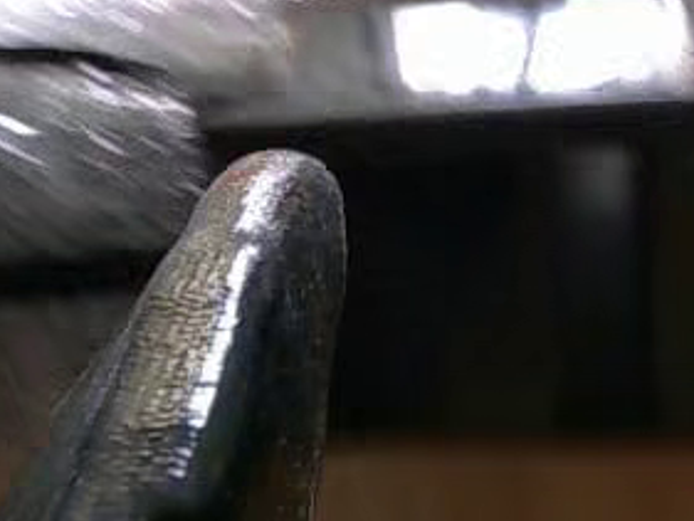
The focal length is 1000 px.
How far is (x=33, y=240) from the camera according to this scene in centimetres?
24.7

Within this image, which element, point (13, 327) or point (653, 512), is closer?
point (13, 327)

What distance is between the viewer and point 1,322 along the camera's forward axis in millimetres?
259

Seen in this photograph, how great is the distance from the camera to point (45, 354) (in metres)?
0.257

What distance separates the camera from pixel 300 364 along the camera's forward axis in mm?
79

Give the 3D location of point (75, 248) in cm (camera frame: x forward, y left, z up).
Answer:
(24.3, 6.4, 0.4)

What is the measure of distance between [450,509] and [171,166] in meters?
0.150

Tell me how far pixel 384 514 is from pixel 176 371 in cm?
27.0

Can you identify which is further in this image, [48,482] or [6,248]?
[6,248]

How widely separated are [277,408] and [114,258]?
177 mm

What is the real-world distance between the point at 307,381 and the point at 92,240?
17.0cm

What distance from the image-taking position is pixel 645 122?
22.2 centimetres

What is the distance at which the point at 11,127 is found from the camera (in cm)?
24.7

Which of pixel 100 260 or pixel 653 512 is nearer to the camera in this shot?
pixel 100 260

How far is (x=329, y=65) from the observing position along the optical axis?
0.265m

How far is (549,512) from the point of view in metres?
0.311

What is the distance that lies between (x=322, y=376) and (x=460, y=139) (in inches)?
5.96

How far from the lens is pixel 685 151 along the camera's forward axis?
0.733ft

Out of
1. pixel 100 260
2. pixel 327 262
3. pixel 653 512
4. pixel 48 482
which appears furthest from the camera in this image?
pixel 653 512

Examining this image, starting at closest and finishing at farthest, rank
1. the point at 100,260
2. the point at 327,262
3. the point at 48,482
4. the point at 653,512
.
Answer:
the point at 48,482, the point at 327,262, the point at 100,260, the point at 653,512

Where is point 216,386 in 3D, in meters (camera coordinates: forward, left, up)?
(0.065, 0.008, -0.008)

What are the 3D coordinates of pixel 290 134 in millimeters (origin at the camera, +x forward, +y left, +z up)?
(239, 14, 31)

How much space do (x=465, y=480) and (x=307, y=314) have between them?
23.8cm
